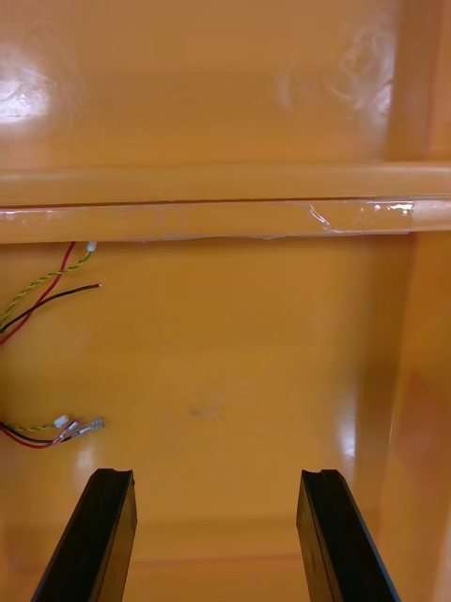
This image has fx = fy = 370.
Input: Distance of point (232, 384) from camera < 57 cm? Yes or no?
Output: yes
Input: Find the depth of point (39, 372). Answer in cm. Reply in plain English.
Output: The z-distance from the camera to point (39, 372) is 25.1 cm.
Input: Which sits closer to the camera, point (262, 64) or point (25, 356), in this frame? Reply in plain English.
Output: Point (262, 64) and point (25, 356) differ in depth, and the closer of them is point (262, 64).
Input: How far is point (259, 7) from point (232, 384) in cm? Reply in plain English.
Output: Point (232, 384) lies at a distance from point (259, 7) of about 22.7 cm.
